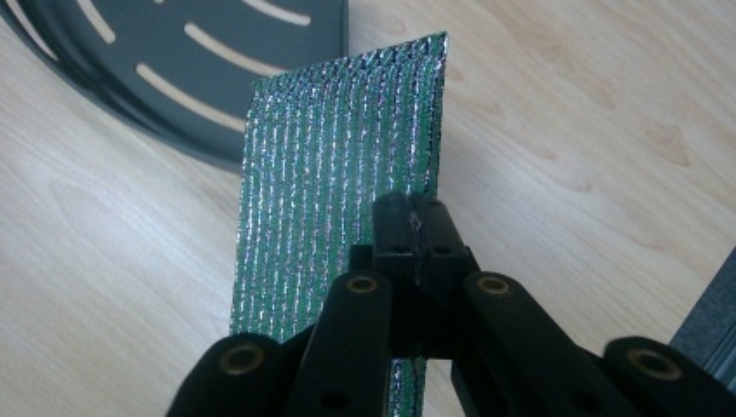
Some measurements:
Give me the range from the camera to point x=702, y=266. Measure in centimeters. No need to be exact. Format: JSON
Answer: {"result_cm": 26}
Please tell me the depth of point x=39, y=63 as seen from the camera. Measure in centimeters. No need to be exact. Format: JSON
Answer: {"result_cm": 23}
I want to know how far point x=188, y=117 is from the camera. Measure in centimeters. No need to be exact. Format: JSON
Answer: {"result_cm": 24}
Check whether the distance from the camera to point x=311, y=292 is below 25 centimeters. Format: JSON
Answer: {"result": true}
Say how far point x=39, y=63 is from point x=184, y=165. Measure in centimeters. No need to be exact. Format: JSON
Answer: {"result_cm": 11}
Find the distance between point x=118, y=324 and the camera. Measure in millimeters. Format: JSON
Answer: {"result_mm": 225}
